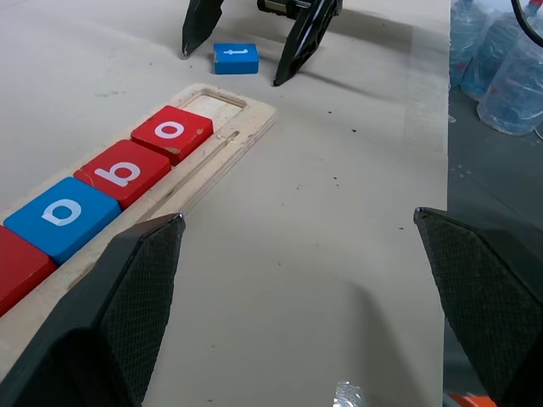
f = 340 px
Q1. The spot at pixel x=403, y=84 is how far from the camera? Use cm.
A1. Estimated at 24.0 centimetres.

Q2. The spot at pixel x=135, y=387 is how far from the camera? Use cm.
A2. Estimated at 6.7 centimetres.

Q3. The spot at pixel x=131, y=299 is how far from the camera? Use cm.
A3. Estimated at 6.7 centimetres.

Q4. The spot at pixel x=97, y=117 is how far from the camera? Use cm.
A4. Estimated at 19.1 centimetres.

